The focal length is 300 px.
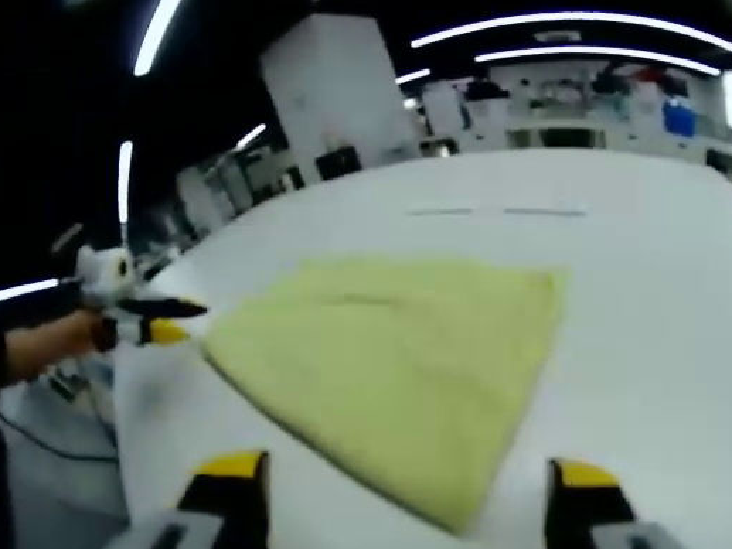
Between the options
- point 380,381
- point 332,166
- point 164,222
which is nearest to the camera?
point 380,381

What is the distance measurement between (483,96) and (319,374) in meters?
4.468

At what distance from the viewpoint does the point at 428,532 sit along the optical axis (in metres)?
0.095

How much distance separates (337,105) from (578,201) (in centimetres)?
284.1

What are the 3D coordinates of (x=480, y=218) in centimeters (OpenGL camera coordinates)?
(16.0, 8.4, -39.8)

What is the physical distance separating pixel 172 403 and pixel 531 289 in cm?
38.7

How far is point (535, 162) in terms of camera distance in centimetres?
63.4

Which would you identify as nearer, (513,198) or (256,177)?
(513,198)

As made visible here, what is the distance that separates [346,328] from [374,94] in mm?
3246

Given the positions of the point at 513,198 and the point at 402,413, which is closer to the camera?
the point at 402,413

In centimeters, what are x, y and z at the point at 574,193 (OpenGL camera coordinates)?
(32.8, 14.8, -38.7)

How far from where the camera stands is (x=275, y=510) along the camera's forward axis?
0.423 ft

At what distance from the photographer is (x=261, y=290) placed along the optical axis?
0.446m

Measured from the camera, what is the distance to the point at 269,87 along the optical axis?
112.07 inches

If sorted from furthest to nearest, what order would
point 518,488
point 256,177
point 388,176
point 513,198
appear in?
point 256,177 > point 388,176 > point 513,198 > point 518,488

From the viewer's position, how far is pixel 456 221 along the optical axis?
41.4 cm

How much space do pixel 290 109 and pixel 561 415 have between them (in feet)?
11.515

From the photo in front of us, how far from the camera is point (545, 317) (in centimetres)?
18.3

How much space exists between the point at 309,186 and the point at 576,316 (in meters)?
3.396

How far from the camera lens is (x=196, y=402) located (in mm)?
252

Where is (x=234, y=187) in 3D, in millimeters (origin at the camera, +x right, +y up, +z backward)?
(-2705, 1850, -5531)

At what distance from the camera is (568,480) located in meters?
0.063
